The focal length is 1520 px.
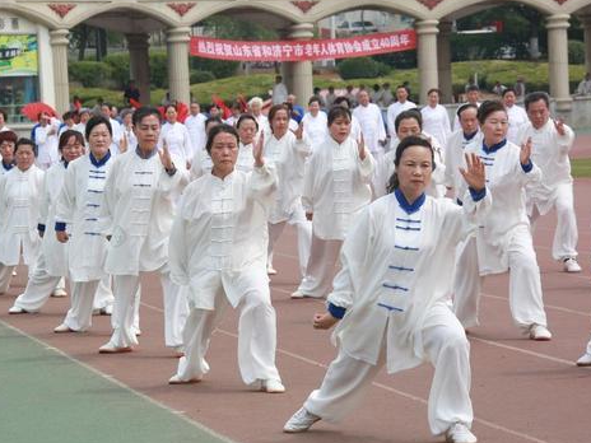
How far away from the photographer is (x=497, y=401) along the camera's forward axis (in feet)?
30.1

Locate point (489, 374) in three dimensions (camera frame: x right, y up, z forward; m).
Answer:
(1.28, -1.02, 10.10)

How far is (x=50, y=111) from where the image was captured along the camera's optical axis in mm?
26906

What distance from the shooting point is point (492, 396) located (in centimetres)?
933

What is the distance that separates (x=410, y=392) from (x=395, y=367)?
1.50m

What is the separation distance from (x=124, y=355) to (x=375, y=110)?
16.2 m

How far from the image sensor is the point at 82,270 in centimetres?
1264

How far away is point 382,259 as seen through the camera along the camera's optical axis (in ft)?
26.9

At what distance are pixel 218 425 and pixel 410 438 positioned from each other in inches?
45.4

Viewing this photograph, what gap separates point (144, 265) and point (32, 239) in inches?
185

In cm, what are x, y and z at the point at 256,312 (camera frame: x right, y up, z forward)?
(-25, -58, 966)

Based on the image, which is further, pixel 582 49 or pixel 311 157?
pixel 582 49

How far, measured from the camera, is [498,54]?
6282 cm

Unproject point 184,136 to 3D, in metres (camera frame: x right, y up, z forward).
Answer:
(-1.79, 1.36, 24.34)

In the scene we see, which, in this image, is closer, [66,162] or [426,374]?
[426,374]

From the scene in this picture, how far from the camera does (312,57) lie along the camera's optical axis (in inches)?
1374

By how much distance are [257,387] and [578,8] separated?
3224cm

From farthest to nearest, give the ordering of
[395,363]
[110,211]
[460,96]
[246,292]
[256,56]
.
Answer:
[460,96], [256,56], [110,211], [246,292], [395,363]

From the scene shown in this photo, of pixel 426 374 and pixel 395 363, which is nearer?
pixel 395 363

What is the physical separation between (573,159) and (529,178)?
824 inches

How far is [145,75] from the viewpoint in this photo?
122ft

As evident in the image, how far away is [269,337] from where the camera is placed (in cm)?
961

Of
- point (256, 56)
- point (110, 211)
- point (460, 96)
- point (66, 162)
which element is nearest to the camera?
point (110, 211)
